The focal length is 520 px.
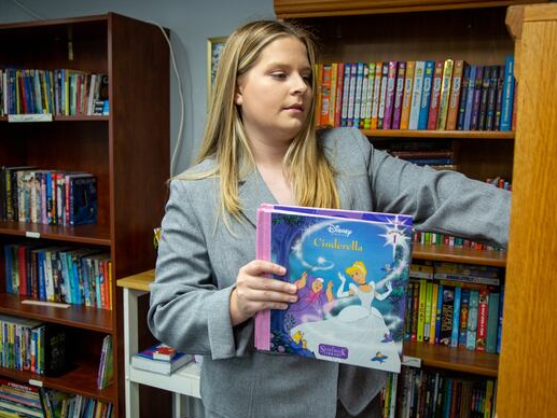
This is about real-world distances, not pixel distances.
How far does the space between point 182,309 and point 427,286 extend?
126 cm

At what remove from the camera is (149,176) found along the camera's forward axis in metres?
2.34

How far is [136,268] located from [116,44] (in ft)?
3.13

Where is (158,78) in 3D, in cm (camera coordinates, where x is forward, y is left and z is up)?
(234, 55, 60)

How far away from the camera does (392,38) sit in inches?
80.1

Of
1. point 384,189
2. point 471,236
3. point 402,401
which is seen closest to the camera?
point 471,236

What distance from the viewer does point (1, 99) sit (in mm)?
2529

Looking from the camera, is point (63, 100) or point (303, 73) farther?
point (63, 100)

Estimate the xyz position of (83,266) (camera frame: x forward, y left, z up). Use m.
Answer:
(2.44, 0.93, -0.27)

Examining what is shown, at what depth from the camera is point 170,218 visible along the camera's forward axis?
1.01m

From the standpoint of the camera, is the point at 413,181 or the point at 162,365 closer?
the point at 413,181

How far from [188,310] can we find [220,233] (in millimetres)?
157

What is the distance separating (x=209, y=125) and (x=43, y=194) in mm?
1711

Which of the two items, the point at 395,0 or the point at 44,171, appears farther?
the point at 44,171

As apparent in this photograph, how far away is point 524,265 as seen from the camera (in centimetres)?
53

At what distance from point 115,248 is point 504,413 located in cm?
185

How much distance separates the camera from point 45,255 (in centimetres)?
251

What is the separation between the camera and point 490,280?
1856mm

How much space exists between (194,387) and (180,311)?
1251mm

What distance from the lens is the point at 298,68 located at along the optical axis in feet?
3.32

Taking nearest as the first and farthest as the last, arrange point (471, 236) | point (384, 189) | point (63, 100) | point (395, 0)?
1. point (471, 236)
2. point (384, 189)
3. point (395, 0)
4. point (63, 100)

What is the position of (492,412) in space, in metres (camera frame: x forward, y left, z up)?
(1.90, -0.78, -0.74)

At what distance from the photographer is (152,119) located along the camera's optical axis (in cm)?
232
